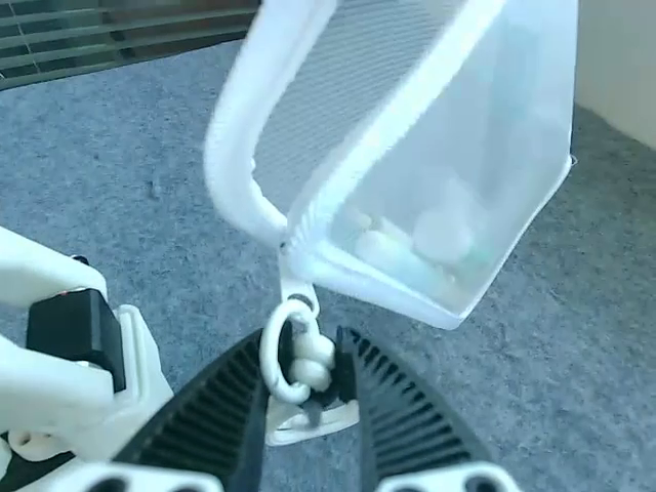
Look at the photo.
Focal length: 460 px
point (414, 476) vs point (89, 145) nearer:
point (414, 476)
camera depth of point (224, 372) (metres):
0.103
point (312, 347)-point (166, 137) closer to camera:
point (312, 347)
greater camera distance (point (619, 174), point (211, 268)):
point (619, 174)
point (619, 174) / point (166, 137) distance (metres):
0.442
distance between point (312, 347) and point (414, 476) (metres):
0.046
